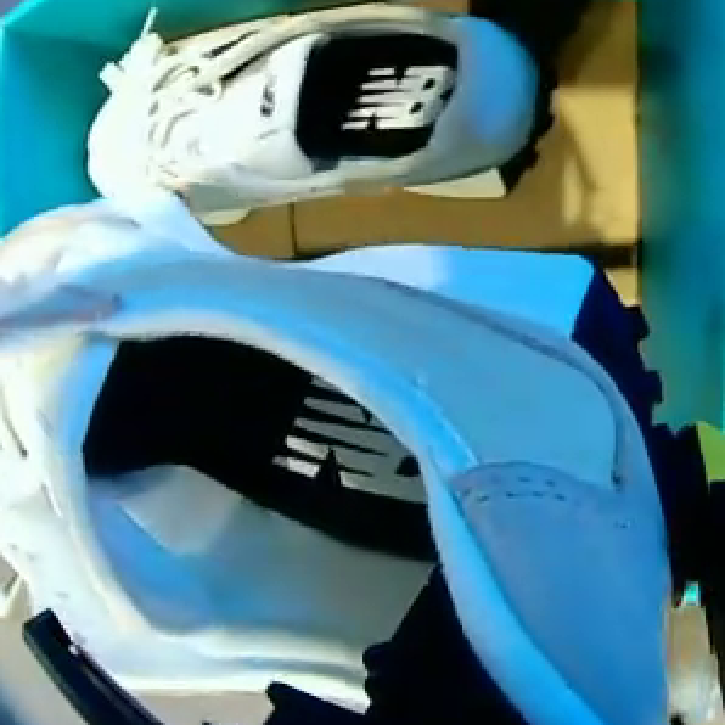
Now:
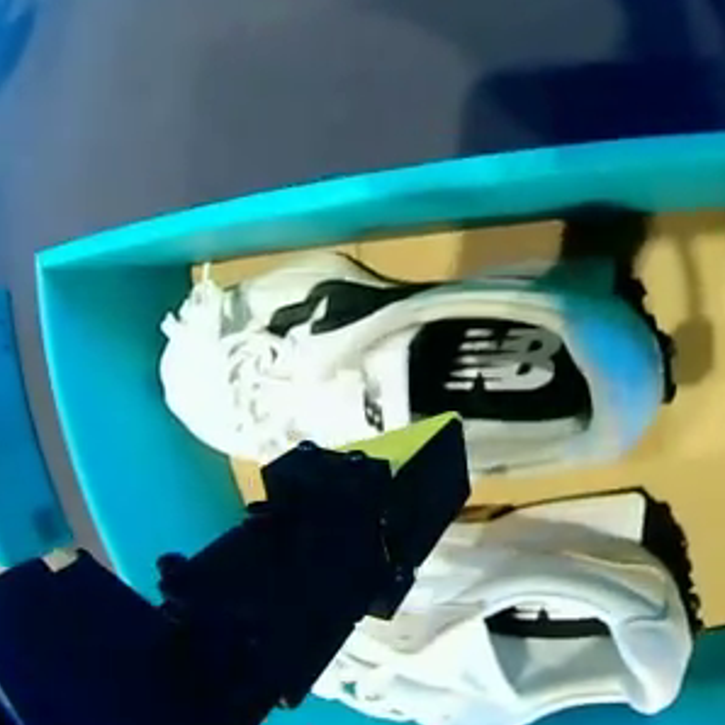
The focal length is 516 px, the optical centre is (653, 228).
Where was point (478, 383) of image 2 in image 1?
[371, 122]
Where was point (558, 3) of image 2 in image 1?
out of view
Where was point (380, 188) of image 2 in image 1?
out of view
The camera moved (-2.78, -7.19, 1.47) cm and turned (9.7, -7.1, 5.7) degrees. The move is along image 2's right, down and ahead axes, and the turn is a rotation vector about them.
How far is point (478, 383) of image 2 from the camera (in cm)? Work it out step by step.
Match in image 1: (371, 122)
Lens distortion: too large to triangulate
Depth ≈ 22.1 cm
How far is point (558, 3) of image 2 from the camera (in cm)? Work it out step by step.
Match in image 1: out of view, so can't triangulate
Depth ≈ 27.8 cm
